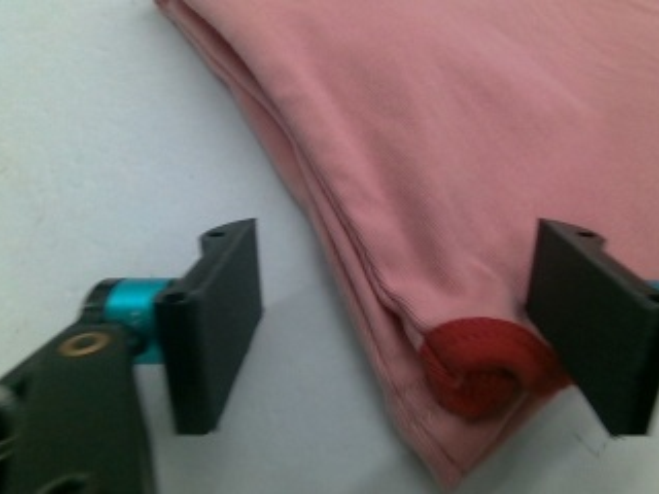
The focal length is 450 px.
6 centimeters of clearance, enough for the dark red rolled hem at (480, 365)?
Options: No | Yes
Yes

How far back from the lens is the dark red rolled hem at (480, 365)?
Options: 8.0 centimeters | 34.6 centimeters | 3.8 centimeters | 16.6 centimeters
8.0 centimeters

